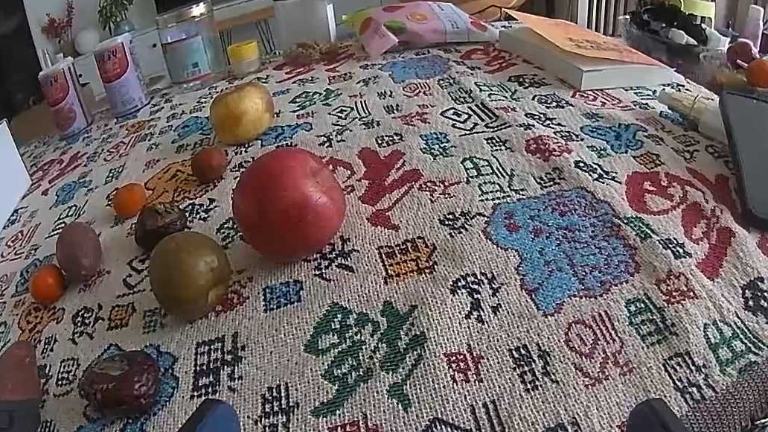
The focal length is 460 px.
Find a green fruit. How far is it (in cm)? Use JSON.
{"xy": [190, 266], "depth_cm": 22.0}
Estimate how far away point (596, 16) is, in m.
2.021
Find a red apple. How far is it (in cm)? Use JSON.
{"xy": [289, 202], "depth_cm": 23.7}
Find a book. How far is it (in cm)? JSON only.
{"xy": [578, 71], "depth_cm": 44.6}
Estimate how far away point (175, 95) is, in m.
0.577
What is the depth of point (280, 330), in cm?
23.1
